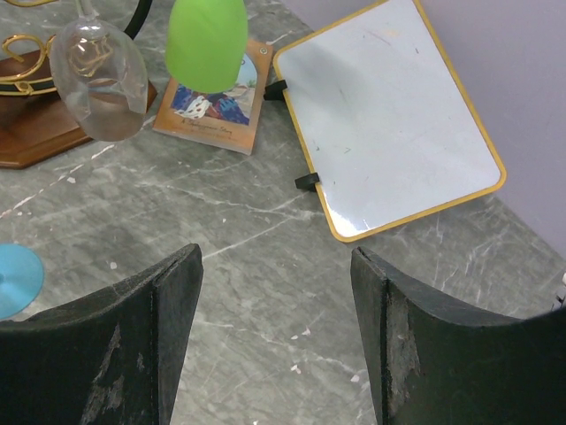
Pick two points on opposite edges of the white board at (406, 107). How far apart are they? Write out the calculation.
Actual span ≈ 20.8 cm
Opposite edges: (303, 144), (463, 87)
Apparent span = √((463 − 303)² + (144 − 87)²) = 170 px
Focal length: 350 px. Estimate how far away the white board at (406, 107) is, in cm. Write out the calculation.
Distance = focal length × actual span ÷ apparent span = 350 × 20.8 ÷ 170 = 42.8 cm
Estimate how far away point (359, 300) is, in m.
0.134
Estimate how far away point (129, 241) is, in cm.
38.5
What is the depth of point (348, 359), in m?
0.406
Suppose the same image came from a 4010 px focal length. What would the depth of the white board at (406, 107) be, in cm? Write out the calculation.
Distance = focal length × actual span ÷ apparent span = 4010 × 20.8 ÷ 170 = 490.6 cm
